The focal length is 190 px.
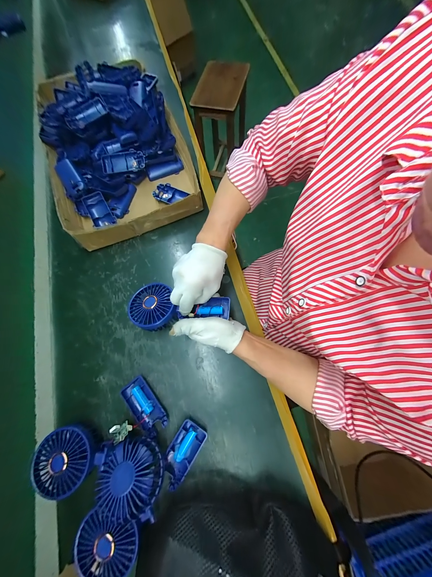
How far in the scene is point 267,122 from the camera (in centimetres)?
29.9

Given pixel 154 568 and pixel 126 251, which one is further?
pixel 126 251

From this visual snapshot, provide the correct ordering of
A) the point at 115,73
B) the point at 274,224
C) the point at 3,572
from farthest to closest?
1. the point at 274,224
2. the point at 115,73
3. the point at 3,572

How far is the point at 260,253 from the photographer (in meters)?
1.153

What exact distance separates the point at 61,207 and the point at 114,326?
0.280 m

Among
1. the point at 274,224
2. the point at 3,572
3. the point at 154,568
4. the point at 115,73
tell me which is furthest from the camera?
the point at 274,224

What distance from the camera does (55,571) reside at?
11.17 inches

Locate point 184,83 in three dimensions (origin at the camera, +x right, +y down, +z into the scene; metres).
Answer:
(-0.297, -1.902, 1.767)

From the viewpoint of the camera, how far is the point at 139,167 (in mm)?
445

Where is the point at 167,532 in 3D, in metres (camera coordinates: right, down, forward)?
(-0.066, 0.329, 0.256)

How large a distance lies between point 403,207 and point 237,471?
0.419m

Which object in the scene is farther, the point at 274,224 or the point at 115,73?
the point at 274,224

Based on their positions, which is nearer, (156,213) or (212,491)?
(212,491)

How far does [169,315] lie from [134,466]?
8.52 inches

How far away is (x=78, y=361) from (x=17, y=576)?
0.314m

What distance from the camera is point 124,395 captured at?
33.9cm

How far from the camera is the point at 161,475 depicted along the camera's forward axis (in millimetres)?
280

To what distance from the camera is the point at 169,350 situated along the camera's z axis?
370mm

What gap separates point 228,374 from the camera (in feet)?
1.165

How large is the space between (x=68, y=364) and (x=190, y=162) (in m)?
0.504

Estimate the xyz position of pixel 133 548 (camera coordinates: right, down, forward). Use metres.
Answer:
(-0.113, 0.358, 0.262)

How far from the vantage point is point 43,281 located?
41.9 cm

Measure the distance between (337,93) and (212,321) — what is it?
0.311m
